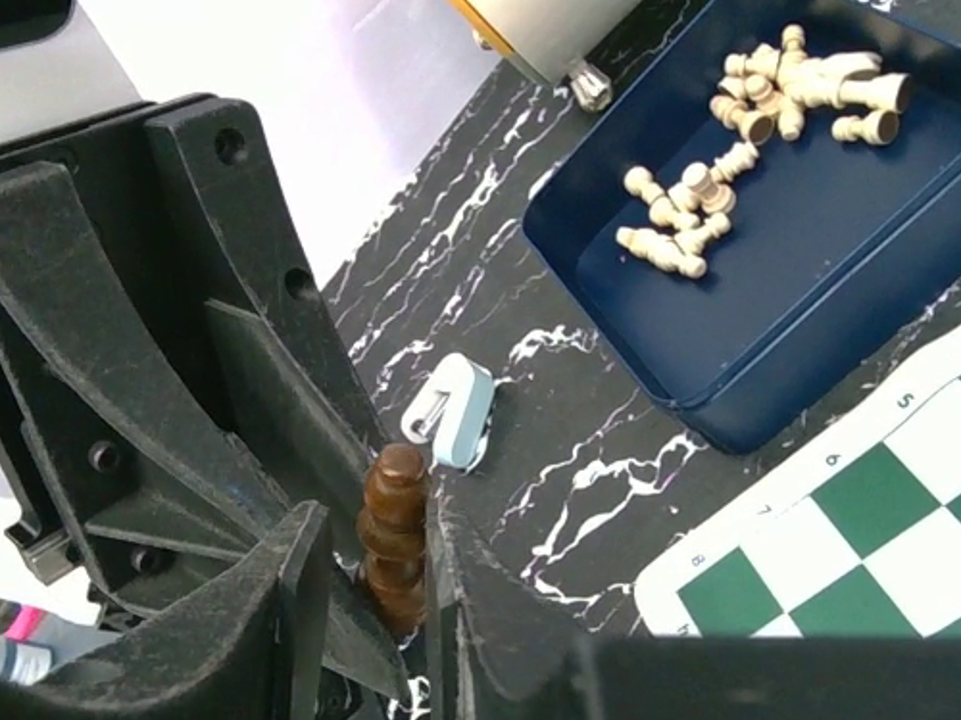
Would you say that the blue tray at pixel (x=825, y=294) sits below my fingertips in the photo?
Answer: No.
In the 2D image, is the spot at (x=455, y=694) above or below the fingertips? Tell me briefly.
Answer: The spot at (x=455, y=694) appears below the fingertips in the 2D image.
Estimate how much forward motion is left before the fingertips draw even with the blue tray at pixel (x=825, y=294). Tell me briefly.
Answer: 16.7 cm more.
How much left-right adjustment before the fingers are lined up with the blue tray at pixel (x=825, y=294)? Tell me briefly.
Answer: Should be 17.4 cm to the right.
